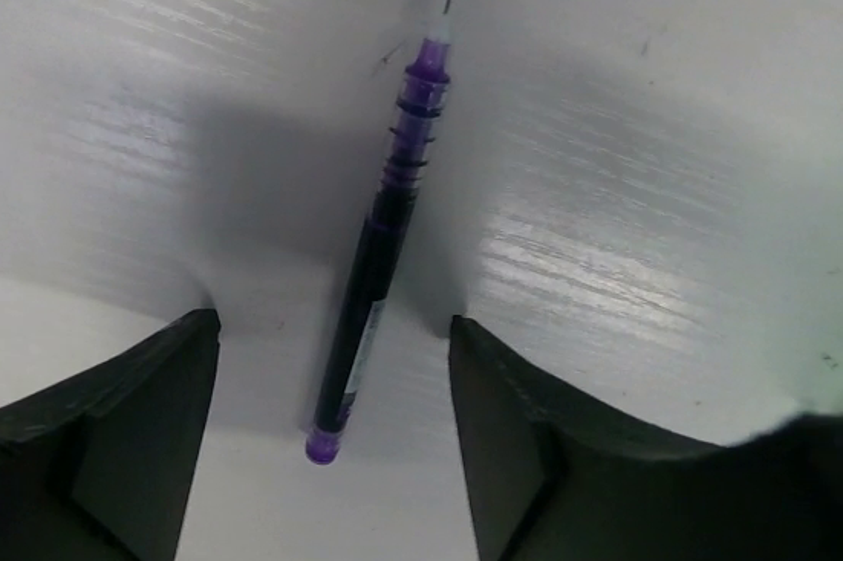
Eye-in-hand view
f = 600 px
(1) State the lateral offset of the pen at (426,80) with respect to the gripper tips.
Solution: right by 0.020 m
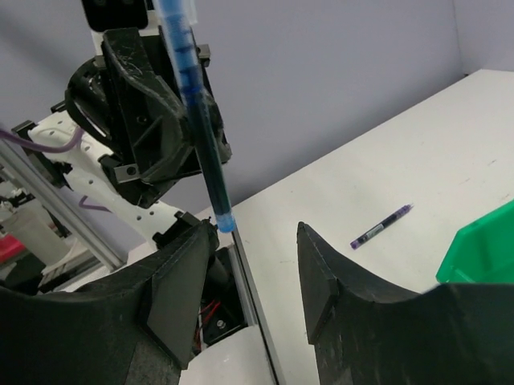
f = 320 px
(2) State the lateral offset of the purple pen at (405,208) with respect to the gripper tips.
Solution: right by 0.228 m
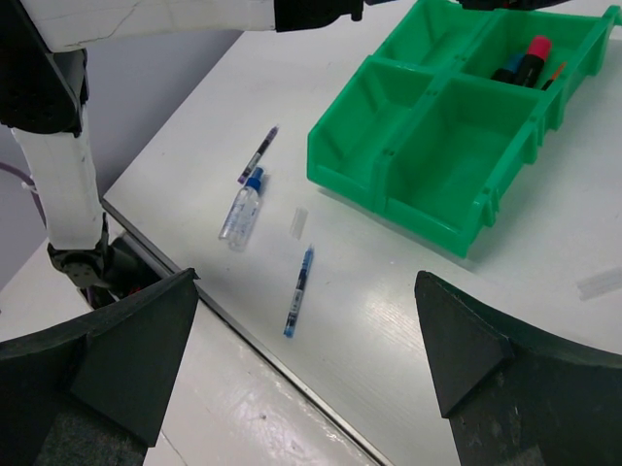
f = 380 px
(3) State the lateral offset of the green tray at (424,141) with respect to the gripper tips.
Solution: right by 0.127 m
